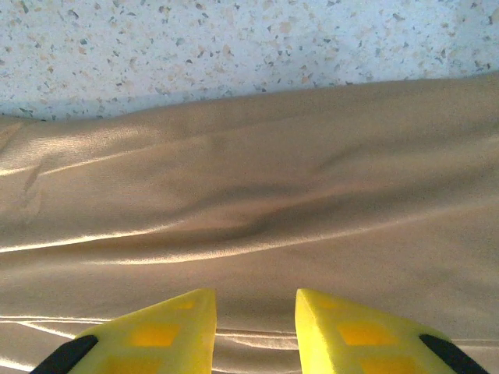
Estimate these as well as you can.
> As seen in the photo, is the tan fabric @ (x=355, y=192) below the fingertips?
no
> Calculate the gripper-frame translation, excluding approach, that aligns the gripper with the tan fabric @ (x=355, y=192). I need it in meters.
0.044 to the right, then 0.013 up
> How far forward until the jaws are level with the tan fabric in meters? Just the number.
0.050
